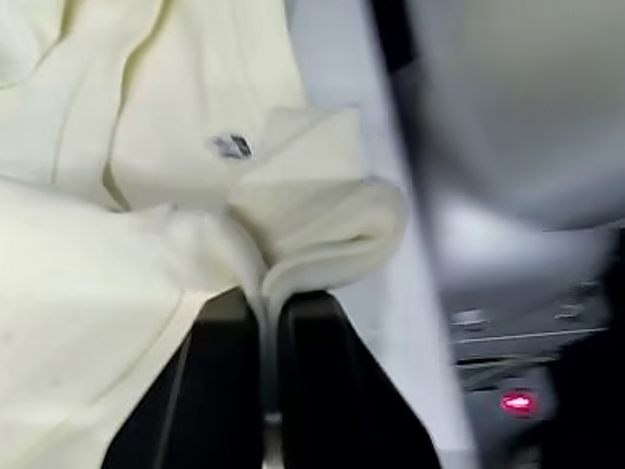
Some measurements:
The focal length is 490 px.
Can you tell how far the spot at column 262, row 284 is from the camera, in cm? Around 8.8 cm.
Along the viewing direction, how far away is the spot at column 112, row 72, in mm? Around 178 mm.
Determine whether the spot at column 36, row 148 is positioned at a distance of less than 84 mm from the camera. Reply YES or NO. NO.
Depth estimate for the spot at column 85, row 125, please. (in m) Around 0.167 m.
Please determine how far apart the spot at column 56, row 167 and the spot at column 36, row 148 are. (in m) Around 0.012 m.
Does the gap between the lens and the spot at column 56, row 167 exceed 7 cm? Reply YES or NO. YES.
